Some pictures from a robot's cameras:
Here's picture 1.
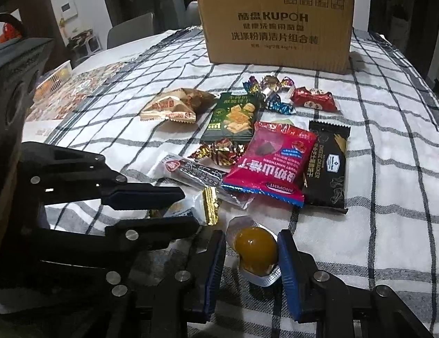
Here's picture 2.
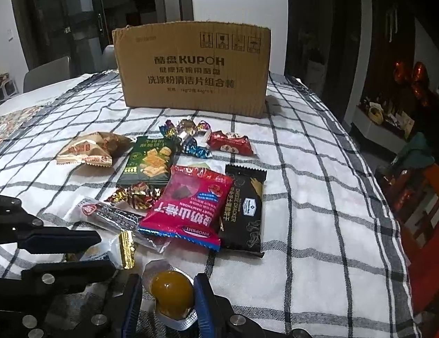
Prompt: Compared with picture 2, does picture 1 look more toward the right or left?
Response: left

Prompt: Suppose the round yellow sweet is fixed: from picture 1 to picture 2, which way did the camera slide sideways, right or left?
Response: right

